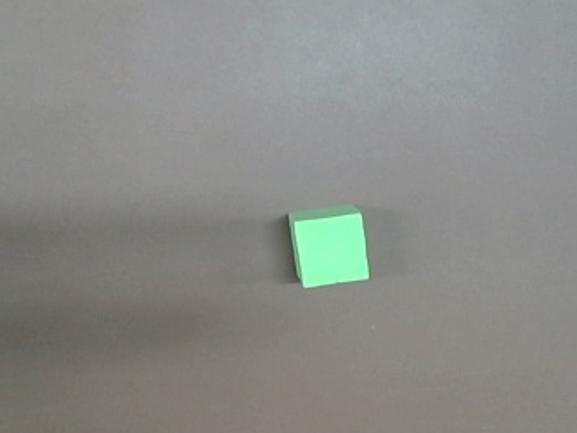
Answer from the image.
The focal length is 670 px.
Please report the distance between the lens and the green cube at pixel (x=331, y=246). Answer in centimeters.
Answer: roughly 57.9 centimeters
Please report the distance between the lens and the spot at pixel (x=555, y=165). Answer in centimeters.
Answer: roughly 63.3 centimeters
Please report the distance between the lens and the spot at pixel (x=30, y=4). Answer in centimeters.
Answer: roughly 59.3 centimeters
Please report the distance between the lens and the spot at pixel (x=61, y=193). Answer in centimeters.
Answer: roughly 62.0 centimeters
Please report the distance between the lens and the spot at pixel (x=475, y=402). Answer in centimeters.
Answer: roughly 66.8 centimeters
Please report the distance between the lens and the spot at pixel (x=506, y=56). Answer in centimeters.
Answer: roughly 61.5 centimeters
